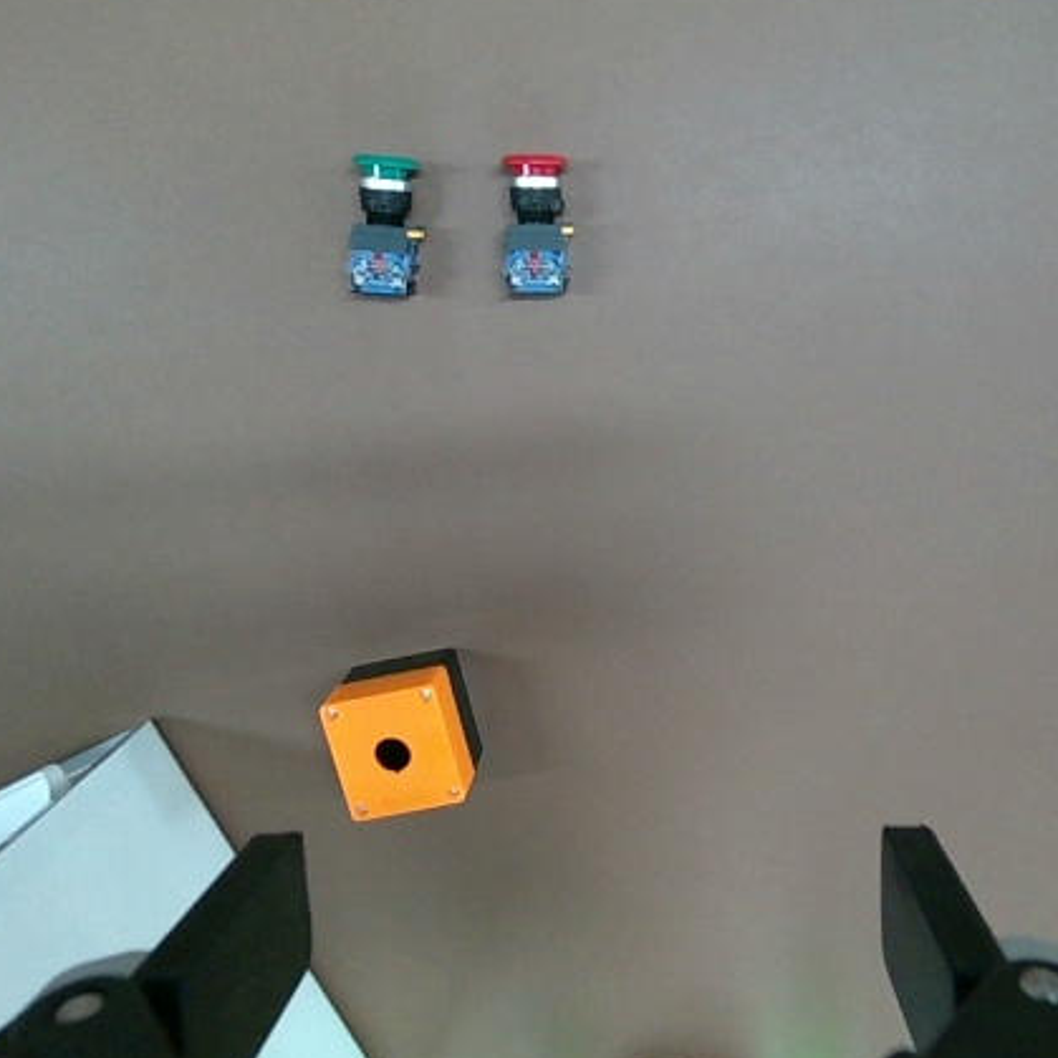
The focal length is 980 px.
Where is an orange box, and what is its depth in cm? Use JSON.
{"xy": [397, 720], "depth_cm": 58.2}
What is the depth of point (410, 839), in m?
0.67
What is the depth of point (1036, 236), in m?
0.58
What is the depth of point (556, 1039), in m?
0.70
